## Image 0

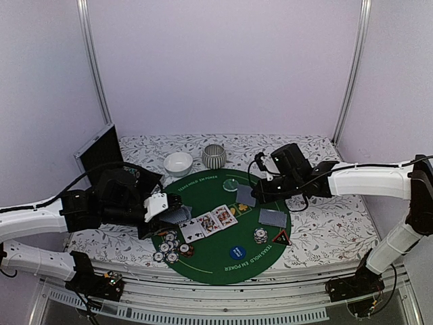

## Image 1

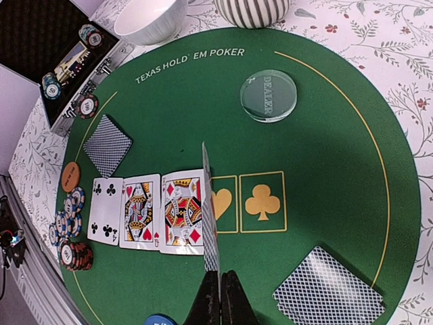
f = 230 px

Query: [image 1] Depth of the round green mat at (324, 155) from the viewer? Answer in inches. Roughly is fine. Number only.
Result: 8
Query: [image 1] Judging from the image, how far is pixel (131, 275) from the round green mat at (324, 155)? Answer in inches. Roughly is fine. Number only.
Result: 10
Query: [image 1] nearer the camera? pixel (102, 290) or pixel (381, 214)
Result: pixel (381, 214)
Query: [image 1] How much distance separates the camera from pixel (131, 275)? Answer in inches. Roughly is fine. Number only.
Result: 9
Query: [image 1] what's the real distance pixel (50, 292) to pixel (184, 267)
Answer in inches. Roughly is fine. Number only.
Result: 11
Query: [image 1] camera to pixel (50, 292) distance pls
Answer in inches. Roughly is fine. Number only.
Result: 11
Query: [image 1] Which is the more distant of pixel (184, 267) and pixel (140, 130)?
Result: pixel (140, 130)
